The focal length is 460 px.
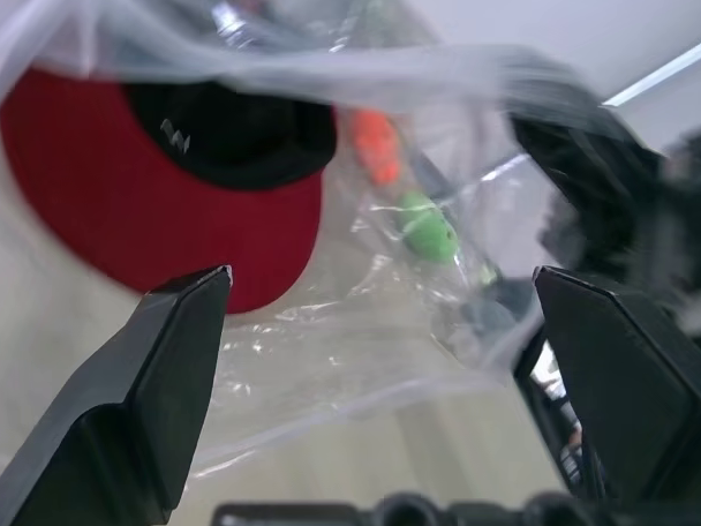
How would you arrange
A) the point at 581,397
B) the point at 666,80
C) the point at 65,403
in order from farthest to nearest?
the point at 666,80
the point at 581,397
the point at 65,403

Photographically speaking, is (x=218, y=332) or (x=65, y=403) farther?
(x=218, y=332)

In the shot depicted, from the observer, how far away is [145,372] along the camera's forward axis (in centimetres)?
6.4

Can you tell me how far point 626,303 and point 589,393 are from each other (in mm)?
18

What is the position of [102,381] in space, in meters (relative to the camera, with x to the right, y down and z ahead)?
(-0.034, 0.016, 0.062)

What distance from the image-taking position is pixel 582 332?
0.086m

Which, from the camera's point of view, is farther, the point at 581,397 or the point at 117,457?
the point at 581,397

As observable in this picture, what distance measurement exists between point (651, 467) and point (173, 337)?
7.4 centimetres

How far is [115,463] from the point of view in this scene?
0.061 meters

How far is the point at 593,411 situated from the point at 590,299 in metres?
0.020

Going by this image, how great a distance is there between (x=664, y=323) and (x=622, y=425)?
18 millimetres

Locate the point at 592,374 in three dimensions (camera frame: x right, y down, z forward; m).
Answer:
(0.044, 0.020, 0.082)

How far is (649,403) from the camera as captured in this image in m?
0.067

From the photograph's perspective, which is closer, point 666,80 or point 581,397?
point 581,397

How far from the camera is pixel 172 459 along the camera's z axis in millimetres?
69

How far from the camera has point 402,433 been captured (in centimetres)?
26.9

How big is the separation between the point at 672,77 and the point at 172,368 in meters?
1.064

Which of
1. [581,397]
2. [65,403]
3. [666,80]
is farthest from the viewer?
[666,80]

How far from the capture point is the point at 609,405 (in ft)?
0.250

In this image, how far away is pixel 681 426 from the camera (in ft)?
0.201

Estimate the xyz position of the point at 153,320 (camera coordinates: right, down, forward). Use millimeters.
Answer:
(-31, 9, 72)

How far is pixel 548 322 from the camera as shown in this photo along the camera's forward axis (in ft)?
0.327
